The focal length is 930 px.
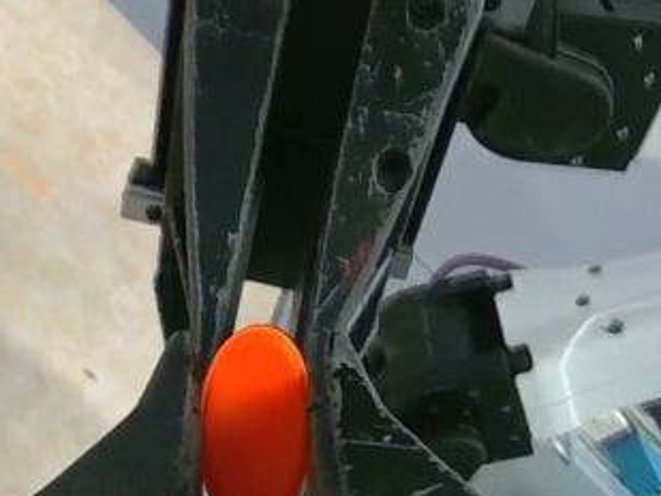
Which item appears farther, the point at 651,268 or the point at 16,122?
the point at 16,122

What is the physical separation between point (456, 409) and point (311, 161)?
23.6 centimetres

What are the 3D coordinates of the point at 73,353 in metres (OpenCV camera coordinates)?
(-0.123, 0.051, 0.435)

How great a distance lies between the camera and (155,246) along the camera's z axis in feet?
1.727

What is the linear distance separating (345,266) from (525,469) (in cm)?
57.3

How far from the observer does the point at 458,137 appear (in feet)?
2.390

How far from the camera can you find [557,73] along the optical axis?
27.6 centimetres

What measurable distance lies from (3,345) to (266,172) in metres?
0.252

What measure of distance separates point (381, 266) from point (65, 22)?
435 mm

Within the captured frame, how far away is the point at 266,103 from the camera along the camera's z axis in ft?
0.626

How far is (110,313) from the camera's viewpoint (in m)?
0.469

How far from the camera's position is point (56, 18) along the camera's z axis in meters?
0.574

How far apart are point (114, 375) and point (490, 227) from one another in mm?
404

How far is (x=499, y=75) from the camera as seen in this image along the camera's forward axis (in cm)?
27.5

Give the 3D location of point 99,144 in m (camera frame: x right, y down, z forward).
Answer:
(-0.138, -0.061, 0.539)

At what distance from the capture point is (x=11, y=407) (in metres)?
0.390

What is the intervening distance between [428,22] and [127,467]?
124 mm

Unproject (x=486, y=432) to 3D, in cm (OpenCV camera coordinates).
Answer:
(6.8, 8.2, 41.5)

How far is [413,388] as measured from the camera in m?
0.411
